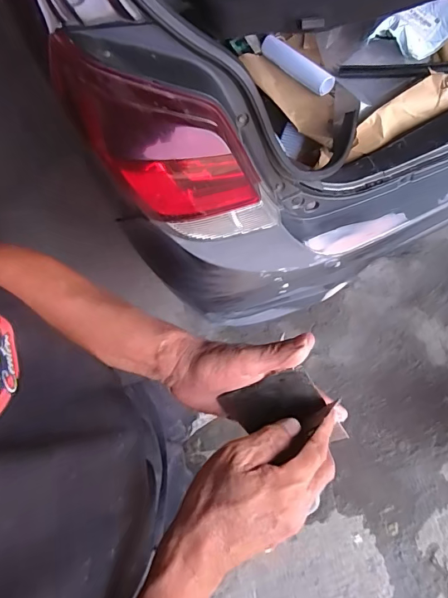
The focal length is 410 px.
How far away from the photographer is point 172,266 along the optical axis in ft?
2.560

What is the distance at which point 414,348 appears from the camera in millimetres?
1300

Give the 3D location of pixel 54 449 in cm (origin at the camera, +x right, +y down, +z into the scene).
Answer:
(-10.2, 8.8, 30.4)

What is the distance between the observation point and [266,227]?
700 millimetres

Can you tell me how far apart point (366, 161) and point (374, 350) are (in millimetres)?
728

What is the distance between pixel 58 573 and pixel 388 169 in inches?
29.21

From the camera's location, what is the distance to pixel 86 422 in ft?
1.138

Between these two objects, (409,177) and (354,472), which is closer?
(409,177)

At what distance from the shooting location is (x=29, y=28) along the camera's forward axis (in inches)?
68.29

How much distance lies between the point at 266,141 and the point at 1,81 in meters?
1.818

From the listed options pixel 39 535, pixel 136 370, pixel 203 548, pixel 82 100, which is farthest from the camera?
pixel 82 100

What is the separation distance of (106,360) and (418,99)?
806 millimetres

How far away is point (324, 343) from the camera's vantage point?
1352mm

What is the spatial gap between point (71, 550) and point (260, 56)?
103.2 centimetres

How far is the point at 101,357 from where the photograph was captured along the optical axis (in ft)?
1.344

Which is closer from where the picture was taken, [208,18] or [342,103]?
[208,18]

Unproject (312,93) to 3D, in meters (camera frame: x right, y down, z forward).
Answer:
(0.215, -0.500, 0.911)

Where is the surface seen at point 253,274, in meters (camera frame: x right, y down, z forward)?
(0.059, -0.053, 0.767)

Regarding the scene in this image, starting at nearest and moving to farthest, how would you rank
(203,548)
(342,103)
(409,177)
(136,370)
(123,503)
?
(203,548) → (123,503) → (136,370) → (409,177) → (342,103)

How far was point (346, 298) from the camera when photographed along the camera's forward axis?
1.374 meters

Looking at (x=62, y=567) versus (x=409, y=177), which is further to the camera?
(x=409, y=177)

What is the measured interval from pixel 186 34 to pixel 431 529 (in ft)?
4.418

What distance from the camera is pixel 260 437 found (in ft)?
1.163
